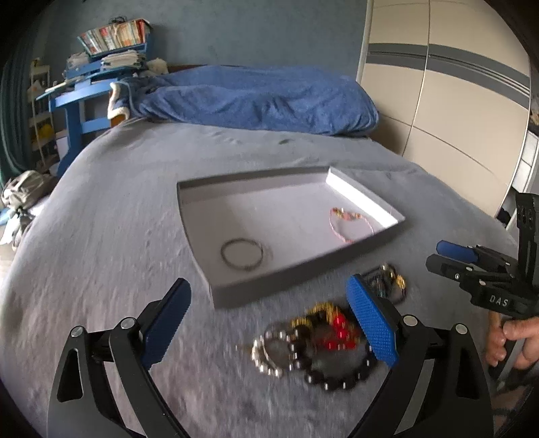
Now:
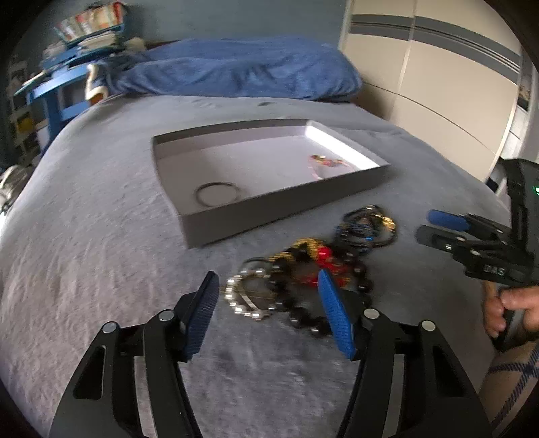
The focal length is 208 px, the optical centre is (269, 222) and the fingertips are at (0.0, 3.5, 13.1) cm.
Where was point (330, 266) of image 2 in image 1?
[343, 331]
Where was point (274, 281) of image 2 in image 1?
[294, 346]
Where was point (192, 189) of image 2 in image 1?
[218, 246]
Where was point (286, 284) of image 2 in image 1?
[304, 348]
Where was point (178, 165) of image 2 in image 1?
[202, 214]
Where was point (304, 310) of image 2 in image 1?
[318, 370]
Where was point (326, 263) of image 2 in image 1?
[340, 328]
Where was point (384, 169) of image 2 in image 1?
[401, 223]
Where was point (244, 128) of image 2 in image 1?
[267, 176]
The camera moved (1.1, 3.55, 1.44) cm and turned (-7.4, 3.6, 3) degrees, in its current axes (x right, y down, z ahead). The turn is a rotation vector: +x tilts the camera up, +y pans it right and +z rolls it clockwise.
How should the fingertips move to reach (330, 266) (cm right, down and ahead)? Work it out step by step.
Same point in image 1: (343, 331)
Lens distortion: too large to triangulate
Depth by eye ~ 15.4 cm
Right of the camera ~ 4.7 cm
Down from the camera ~ 3.3 cm
From the fingertips = (right, down, depth) - fingertips = (4.7, 3.3, 15.4) - (0.0, 3.5, 13.1) = (4.7, -0.2, 2.3) cm
Is that point where the fingertips would close? no
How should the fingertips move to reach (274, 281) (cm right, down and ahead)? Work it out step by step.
Same point in image 1: (294, 346)
Lens distortion: too large to triangulate
Depth by eye ~ 13.5 cm
Right of the camera = (x - centre x) * depth / focal length = (274 - 269) * 13.5 / 208 = 0.3 cm
Down from the camera = (y - centre y) * depth / focal length = (281 - 222) * 13.5 / 208 = 3.8 cm
From the fingertips = (right, down, depth) - fingertips = (0.3, 3.8, 13.5) - (0.0, 3.5, 13.1) = (0.3, 0.3, 0.4) cm
Is that point where the fingertips would close? yes
